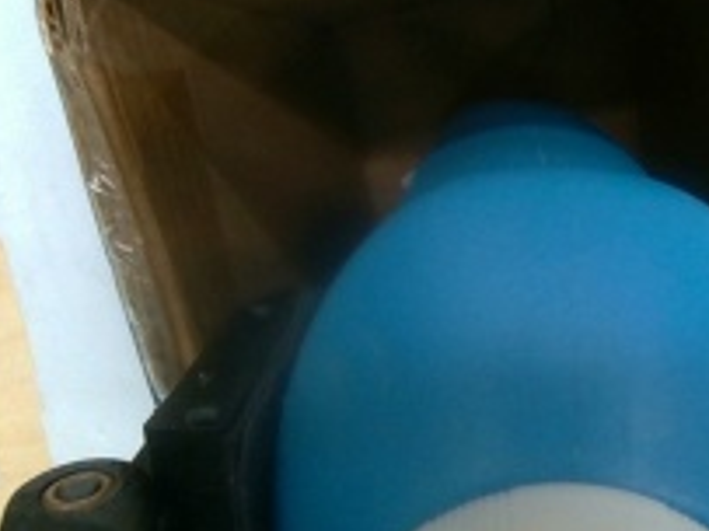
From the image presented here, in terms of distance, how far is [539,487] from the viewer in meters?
0.063

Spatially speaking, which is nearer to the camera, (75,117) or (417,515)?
(417,515)

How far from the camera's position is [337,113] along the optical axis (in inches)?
9.09

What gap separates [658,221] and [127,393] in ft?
0.845

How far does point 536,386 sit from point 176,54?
8.2 centimetres

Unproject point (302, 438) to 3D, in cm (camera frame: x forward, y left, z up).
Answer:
(7.6, 0.5, -1.7)

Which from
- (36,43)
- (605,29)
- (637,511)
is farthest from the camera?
(36,43)

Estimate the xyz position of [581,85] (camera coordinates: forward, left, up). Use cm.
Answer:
(23.7, -7.3, 5.7)

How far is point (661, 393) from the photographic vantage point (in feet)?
0.214

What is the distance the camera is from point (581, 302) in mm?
69

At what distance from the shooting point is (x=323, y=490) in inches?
2.85

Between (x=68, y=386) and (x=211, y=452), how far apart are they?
0.826ft

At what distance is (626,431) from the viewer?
2.52 inches

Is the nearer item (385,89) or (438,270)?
(438,270)

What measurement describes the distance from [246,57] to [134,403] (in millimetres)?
182

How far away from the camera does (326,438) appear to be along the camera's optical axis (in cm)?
7.4

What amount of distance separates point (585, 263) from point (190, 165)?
0.070 m

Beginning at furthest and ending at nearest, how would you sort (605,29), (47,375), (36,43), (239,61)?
(47,375) → (36,43) → (605,29) → (239,61)

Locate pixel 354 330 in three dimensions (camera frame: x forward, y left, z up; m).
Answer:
(0.076, 0.000, -0.007)

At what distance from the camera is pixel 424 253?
76mm

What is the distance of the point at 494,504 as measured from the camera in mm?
63

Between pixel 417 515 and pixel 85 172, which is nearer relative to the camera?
pixel 417 515

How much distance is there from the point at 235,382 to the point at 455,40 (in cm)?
18.8
